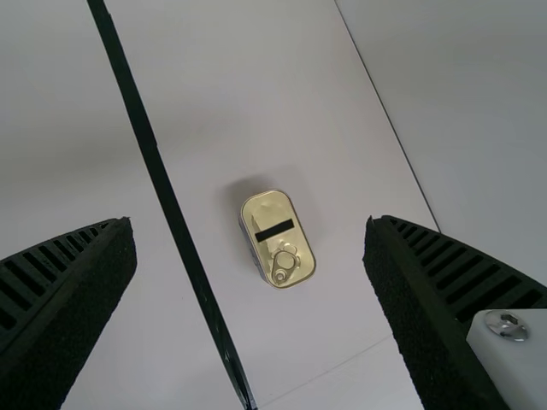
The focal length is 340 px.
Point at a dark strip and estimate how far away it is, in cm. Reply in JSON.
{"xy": [285, 225], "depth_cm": 35.3}
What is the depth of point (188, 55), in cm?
41.7
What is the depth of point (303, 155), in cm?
42.4
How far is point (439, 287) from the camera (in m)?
0.079
